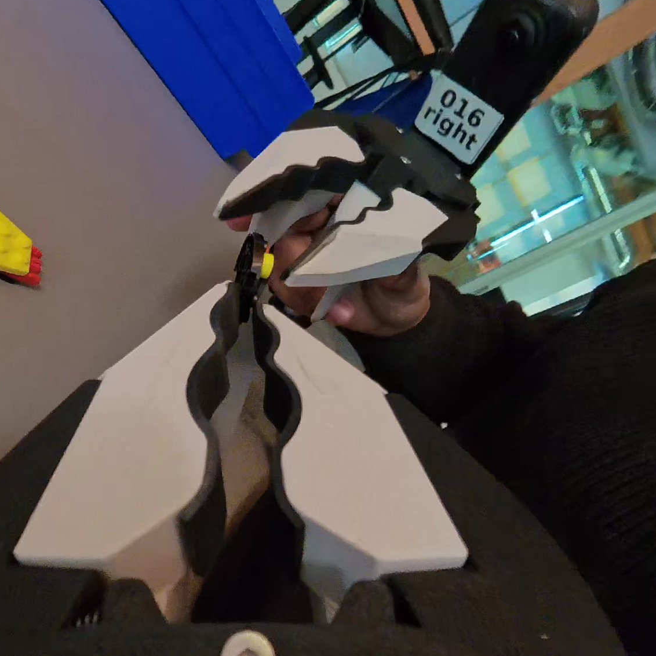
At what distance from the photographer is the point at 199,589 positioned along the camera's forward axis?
6.86 inches

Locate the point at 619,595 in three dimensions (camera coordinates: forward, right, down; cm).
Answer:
(19.6, 10.8, 10.3)

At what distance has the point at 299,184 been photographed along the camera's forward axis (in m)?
0.19

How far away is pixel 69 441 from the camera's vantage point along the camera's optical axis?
0.246 ft

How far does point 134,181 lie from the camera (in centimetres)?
27.6

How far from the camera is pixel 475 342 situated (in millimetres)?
397

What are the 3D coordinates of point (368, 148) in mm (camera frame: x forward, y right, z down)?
(233, 16, -86)

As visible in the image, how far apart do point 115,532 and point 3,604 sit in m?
0.01

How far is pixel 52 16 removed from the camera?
0.902ft

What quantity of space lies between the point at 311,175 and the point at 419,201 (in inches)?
2.15

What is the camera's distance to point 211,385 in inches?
3.89

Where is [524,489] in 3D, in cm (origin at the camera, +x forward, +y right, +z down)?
(25.5, 9.6, 8.3)

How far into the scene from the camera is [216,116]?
42.1cm

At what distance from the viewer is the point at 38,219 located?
0.604 feet
